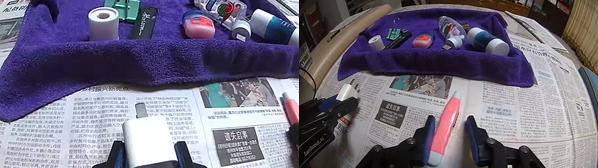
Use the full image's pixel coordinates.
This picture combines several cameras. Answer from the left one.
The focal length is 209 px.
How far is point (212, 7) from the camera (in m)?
0.243
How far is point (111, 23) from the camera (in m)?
0.177
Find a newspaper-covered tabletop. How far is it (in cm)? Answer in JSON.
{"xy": [23, 164], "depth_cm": 11.9}
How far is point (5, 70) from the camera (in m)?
0.136
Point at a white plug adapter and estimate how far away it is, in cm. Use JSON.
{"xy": [149, 149], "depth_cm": 10.4}
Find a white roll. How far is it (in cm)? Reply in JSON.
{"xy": [103, 23], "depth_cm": 17.4}
